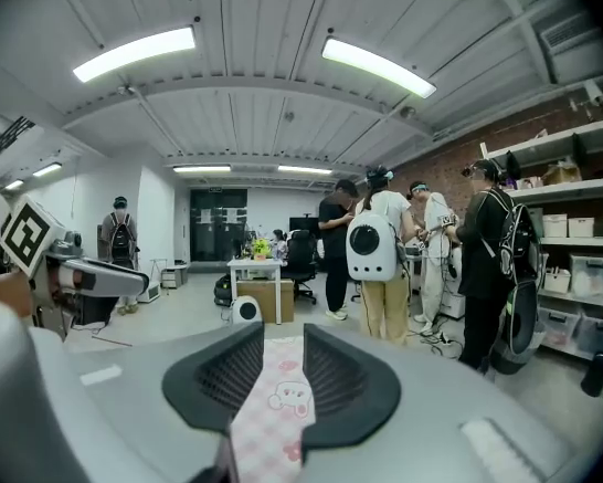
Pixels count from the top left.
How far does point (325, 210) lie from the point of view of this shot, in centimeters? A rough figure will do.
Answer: 192 cm
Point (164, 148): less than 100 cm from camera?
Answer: nope
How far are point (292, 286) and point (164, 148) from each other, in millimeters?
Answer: 3540 mm
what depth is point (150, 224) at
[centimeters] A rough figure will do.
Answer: 247 cm
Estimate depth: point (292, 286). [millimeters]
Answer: 1916 mm
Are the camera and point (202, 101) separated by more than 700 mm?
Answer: yep
